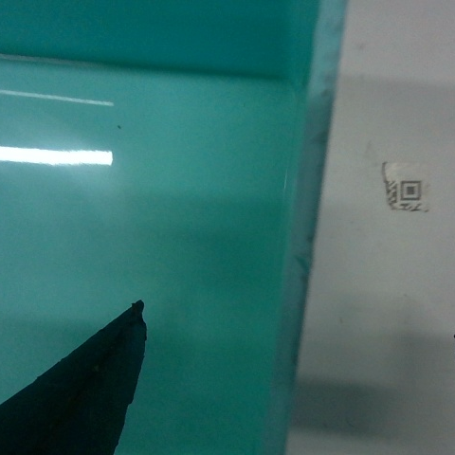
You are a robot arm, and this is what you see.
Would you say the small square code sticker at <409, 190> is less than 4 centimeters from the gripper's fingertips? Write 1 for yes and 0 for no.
0

